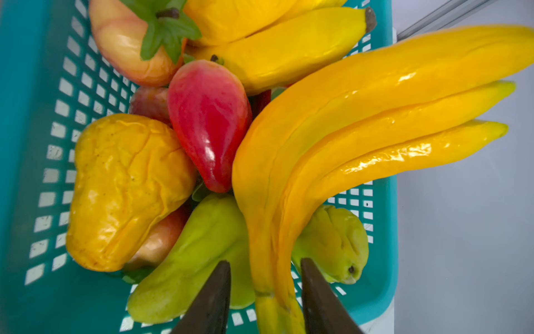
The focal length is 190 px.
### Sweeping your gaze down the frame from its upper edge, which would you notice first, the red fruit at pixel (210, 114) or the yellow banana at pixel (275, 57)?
the yellow banana

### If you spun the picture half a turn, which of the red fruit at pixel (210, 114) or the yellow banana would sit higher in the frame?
the red fruit

